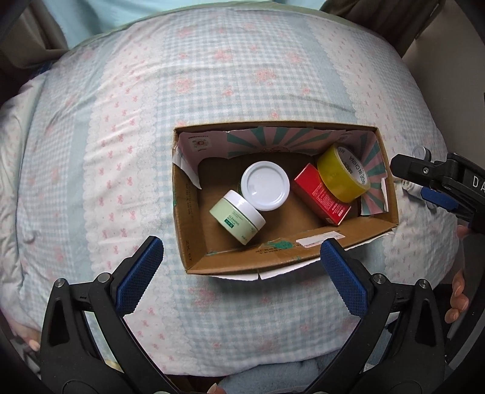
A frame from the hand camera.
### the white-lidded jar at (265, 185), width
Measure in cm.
6.9 cm

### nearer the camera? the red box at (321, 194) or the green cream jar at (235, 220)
the green cream jar

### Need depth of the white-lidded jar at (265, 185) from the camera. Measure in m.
0.253 m

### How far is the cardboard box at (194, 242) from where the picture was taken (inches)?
8.8 in

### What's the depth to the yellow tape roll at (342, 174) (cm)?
23.9 cm

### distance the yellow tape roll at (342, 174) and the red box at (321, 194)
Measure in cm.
4.8 cm

